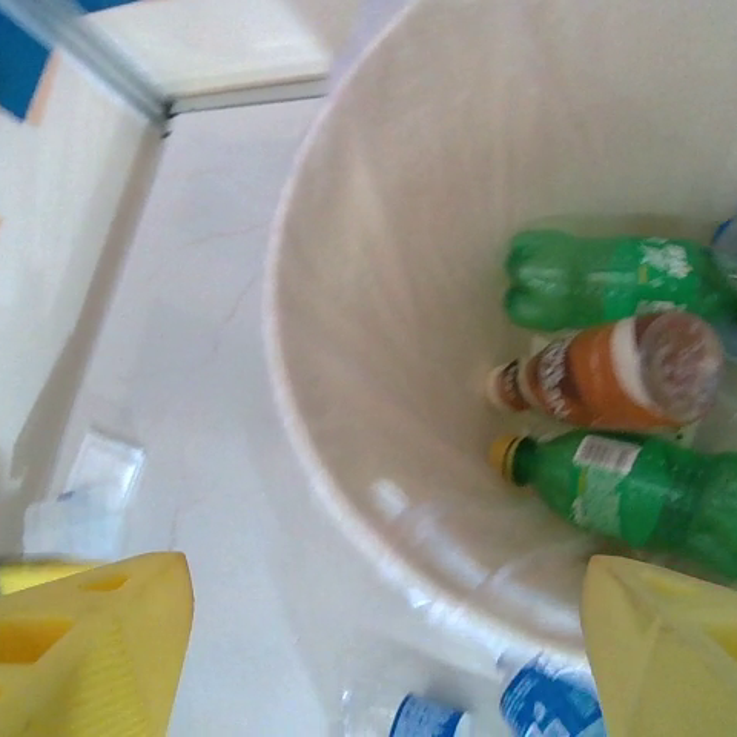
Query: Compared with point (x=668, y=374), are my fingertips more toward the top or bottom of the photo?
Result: The fingertips are nearer the bottom of the photo than point (x=668, y=374).
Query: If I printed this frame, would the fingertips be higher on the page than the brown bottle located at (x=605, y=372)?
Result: No.
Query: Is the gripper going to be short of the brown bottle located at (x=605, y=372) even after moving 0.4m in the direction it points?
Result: no
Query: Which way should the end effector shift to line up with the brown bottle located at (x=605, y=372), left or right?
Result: Hmm, right.
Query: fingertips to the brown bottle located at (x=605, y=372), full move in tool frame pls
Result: Shift 0.107m to the right, 0.061m down and 0.193m forward.
